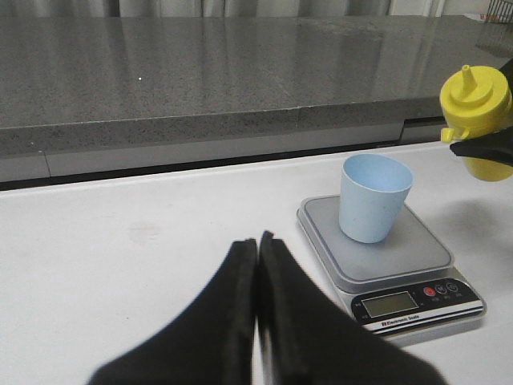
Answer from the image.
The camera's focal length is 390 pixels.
Q: If this photo were placed immediately to the right of another photo, would the bottle at pixel <476, 94> be closer to the join than to this photo's outer edge?
A: No.
Q: Would it be wrong to deny that the bottle at pixel <476, 94> is to the left of the cup, from the camera's perspective?
A: No.
Q: In top-left-origin pixel coordinates, would checking whether the y of the bottle at pixel <476, 94> exceeds the y of the cup return true?
A: No.
